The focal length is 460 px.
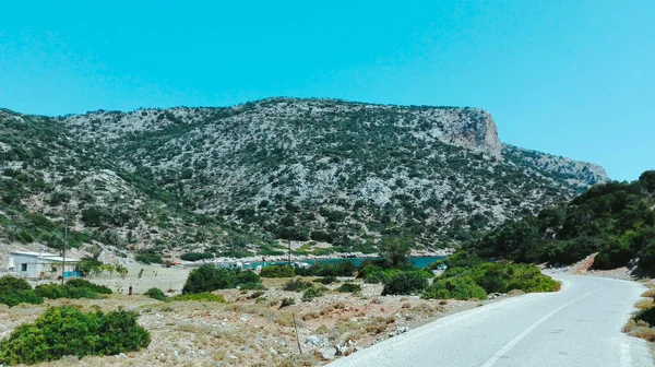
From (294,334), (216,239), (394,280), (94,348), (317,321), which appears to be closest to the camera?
(94,348)

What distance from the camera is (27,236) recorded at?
51.3m

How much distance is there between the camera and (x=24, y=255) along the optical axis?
41844 millimetres

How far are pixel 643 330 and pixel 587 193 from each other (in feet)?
194

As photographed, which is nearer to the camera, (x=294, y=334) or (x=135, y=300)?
(x=294, y=334)

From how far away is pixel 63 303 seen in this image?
76.3 ft

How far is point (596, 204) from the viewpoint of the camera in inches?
2149

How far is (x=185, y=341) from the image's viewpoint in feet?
43.1

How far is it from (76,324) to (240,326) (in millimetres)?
5610

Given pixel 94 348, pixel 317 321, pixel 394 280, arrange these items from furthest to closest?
pixel 394 280 → pixel 317 321 → pixel 94 348

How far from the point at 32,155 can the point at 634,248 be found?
277 ft

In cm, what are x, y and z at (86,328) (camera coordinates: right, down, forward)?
(-620, 373, 1190)

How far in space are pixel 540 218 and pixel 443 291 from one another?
46.9 meters

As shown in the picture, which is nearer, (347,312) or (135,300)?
(347,312)

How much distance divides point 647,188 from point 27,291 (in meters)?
64.2

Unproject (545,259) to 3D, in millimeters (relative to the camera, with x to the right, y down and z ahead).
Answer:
(22186, 7729, 47031)

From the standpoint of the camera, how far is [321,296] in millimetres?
28219

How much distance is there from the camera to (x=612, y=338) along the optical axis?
33.7 ft

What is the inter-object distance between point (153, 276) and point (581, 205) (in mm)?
50473

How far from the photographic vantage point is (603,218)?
50.4 meters

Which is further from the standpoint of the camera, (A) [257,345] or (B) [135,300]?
(B) [135,300]

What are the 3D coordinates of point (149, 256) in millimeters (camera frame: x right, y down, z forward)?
(-24742, 10063, 64000)

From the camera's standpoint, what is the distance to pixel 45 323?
11.9 m
